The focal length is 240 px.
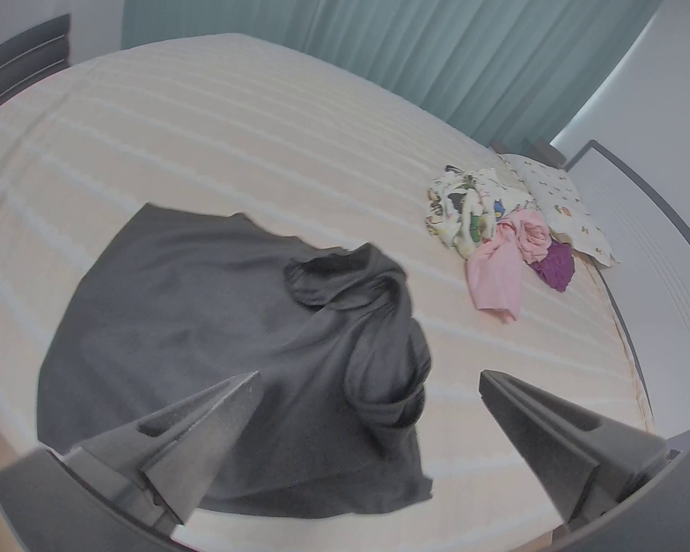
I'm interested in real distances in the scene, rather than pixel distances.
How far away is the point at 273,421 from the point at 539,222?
549 millimetres

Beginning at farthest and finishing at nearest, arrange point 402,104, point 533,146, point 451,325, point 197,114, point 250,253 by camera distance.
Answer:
1. point 533,146
2. point 402,104
3. point 197,114
4. point 451,325
5. point 250,253

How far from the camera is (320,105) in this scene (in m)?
0.498

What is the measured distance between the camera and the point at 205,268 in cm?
18.1

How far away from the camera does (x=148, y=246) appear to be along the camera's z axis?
17.1 cm

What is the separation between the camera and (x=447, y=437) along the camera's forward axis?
191 millimetres

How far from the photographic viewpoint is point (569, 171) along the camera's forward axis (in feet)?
3.025

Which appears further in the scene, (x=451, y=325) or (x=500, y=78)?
(x=500, y=78)

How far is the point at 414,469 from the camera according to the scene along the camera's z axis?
153 millimetres

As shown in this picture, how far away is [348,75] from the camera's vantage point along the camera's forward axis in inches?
33.29

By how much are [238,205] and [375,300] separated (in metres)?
0.188

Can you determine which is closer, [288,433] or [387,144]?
[288,433]

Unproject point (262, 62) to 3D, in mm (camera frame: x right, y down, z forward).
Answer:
(-286, -681, 582)

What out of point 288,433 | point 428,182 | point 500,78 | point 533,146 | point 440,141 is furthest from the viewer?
point 533,146

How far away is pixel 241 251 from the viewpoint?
0.658 feet

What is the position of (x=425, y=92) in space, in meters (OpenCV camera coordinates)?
(0.466, -1.102, 1.137)

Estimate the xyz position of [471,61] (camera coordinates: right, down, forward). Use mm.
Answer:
(693, -1221, 921)

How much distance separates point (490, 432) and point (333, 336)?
0.210m

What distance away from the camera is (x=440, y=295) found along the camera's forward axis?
28.9 centimetres

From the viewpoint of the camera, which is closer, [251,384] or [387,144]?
[251,384]

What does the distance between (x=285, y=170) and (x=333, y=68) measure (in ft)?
3.114

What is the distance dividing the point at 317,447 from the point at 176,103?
53.2 cm

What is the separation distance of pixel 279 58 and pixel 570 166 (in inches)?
63.31
